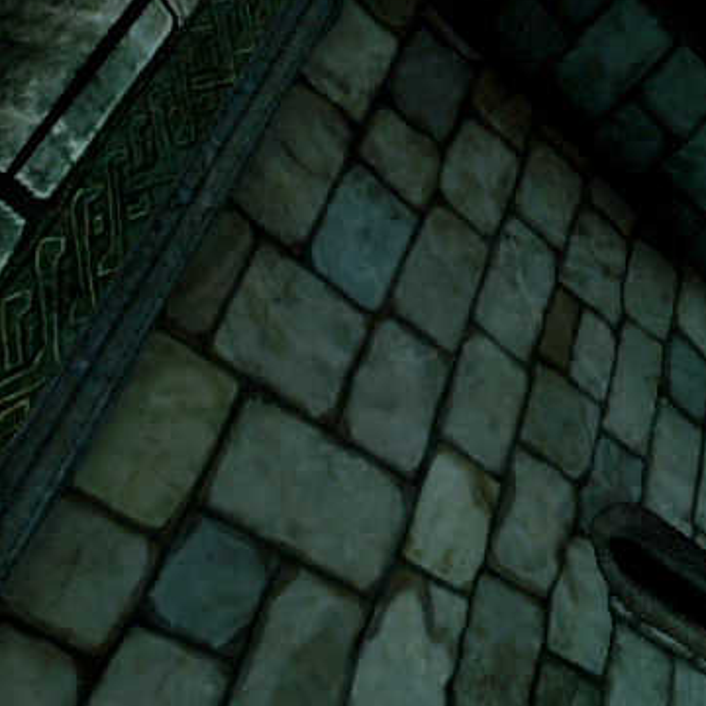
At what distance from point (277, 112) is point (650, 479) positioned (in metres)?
1.99

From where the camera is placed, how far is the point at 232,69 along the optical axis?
5.07 ft

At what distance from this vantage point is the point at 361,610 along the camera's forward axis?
71.1 inches

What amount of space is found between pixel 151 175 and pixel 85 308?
357 millimetres

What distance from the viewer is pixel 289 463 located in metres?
1.73

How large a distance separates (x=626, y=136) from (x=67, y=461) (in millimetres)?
2500

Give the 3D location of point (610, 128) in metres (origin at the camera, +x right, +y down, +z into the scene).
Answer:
(1.03, -0.93, 2.69)

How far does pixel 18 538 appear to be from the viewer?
127 centimetres

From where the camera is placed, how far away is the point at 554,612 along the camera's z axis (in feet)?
7.37

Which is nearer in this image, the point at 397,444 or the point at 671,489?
the point at 397,444

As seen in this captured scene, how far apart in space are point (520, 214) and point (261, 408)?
4.39 feet

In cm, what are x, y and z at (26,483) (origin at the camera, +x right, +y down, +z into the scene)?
(-71, 28, 128)

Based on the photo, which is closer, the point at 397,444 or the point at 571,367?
the point at 397,444

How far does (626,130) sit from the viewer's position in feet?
8.88

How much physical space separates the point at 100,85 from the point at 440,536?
5.18 ft

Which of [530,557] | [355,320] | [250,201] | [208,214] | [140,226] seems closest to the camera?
[140,226]

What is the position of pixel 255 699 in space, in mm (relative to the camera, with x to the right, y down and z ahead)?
(-251, 846, 1585)

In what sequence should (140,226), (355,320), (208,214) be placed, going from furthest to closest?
1. (355,320)
2. (208,214)
3. (140,226)

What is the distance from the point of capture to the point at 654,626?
252 cm

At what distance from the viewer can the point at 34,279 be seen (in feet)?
3.93

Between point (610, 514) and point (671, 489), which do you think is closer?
point (610, 514)

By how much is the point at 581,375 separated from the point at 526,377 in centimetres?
30

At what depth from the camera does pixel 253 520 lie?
165cm
